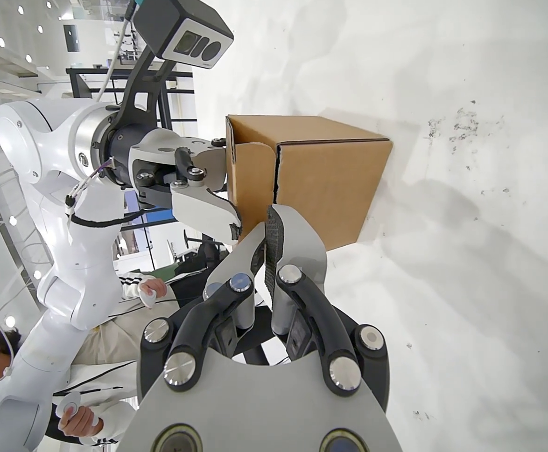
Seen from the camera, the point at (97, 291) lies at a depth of 341 millimeters.
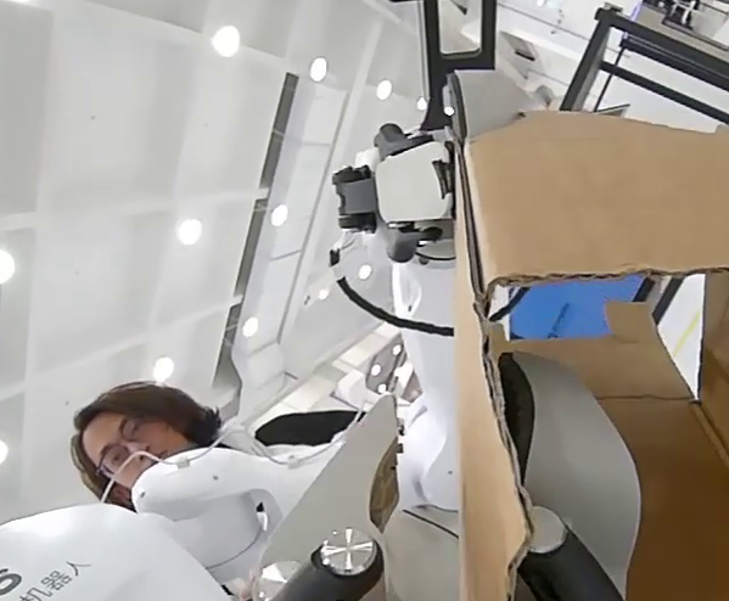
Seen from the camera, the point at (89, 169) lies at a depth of 3662 millimeters.
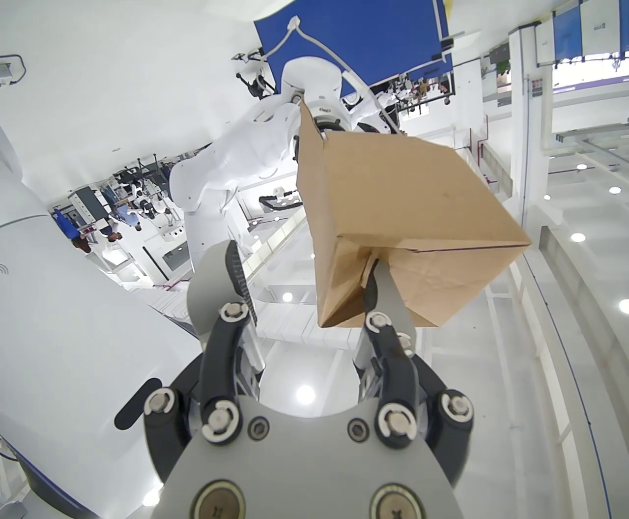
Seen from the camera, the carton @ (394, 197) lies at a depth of 103 millimeters.
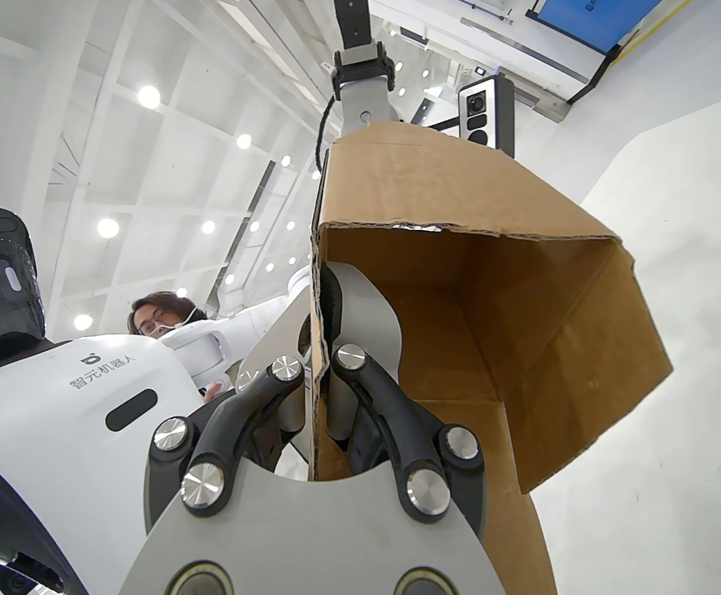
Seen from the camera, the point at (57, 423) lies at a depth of 269 millimeters.
